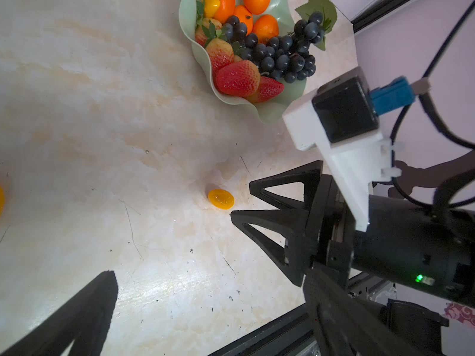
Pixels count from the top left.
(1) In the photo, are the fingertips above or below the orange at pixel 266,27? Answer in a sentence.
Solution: The fingertips appear below the orange at pixel 266,27 in the photo.
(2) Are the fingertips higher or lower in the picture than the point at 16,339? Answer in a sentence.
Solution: In the picture, the fingertips appear higher than the point at 16,339.
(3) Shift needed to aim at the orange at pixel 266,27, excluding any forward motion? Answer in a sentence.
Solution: The end effector points straight at the orange at pixel 266,27 after shifting 93 millimetres to the right and 132 millimetres up.
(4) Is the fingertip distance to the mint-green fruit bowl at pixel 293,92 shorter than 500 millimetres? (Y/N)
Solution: Y
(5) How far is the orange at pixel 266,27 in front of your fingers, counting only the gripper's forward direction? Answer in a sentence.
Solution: The approach-axis offset between the TCP and the orange at pixel 266,27 is 306 millimetres.
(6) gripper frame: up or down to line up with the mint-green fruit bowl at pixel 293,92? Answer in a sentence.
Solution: For pointing at the mint-green fruit bowl at pixel 293,92, the required vertical shift in the gripper frame is up.
